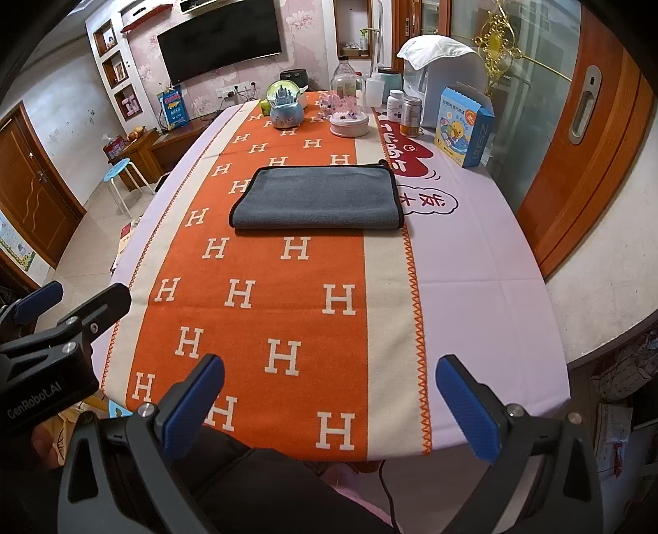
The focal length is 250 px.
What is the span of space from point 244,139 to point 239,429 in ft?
2.41

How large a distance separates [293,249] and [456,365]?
0.34 metres

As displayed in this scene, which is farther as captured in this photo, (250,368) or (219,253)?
(219,253)

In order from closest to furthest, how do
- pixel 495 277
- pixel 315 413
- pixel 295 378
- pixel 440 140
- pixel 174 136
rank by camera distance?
pixel 315 413 → pixel 295 378 → pixel 495 277 → pixel 440 140 → pixel 174 136

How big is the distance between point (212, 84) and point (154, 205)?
6.859ft

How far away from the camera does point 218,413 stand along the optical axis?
0.891ft

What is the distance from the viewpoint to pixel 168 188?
552 mm

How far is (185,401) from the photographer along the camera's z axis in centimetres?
7.2

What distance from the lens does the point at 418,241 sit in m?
0.39

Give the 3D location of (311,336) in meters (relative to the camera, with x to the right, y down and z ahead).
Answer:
(-0.024, 0.070, 0.323)

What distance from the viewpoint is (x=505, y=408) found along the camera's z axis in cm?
6.4

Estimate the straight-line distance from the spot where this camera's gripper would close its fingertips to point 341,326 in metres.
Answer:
0.20

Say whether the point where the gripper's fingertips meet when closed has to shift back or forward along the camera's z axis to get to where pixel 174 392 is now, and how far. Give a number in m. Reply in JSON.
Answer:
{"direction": "back", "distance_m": 0.055}

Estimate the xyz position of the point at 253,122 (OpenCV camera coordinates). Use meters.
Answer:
(-0.263, -0.549, 0.709)

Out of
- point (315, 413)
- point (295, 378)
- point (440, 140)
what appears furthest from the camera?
point (440, 140)

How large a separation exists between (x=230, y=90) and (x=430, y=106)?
2.13 meters

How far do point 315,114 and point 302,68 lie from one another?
1533mm

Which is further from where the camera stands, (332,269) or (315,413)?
(332,269)

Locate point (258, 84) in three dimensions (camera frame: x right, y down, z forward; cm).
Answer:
(-65.4, -179.7, 168.7)

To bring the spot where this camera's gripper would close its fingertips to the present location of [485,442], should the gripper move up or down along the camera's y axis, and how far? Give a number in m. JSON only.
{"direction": "down", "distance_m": 0.018}

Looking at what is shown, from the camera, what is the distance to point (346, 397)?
279 mm

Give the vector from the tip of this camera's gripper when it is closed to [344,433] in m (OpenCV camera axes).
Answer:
(0.015, 0.141, 0.126)

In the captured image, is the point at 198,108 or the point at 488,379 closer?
the point at 488,379

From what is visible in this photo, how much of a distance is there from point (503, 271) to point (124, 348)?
26.31 inches

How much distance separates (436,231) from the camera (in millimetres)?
403

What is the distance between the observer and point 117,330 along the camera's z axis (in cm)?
33.9

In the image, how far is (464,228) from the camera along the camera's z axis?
406mm
